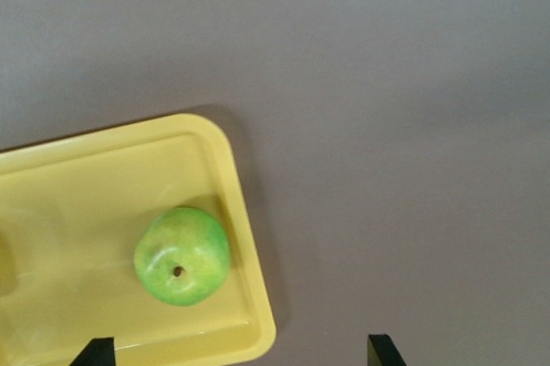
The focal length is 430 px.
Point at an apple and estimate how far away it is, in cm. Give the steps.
Location: (183, 255)
Edge pixels: (149, 291), (218, 222)
Apparent size = sqrt((218 - 149)^2 + (291 - 222)^2) = 98 px
True size ≈ 8.0 cm
Distance from the camera = focal length * true size / apparent size = 430 * 8.0 / 98 = 35.1 cm
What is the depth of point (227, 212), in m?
0.381
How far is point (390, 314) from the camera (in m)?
0.467
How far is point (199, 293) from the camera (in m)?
0.357
